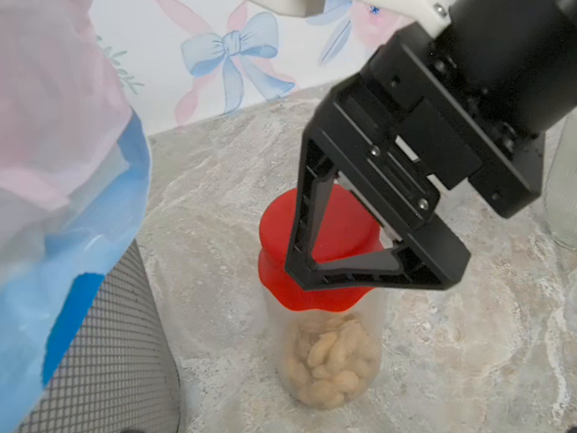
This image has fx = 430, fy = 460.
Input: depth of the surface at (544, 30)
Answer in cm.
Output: 11.1 cm, roughly.
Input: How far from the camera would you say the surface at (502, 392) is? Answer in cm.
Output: 27.6 cm from the camera.
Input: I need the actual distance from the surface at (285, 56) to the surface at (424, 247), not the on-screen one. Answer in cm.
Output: Around 57.9 cm, point to point.
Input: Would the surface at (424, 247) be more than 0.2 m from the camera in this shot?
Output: no
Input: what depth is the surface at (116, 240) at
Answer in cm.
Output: 13.5 cm, roughly.
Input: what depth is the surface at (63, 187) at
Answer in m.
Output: Roughly 0.112 m.
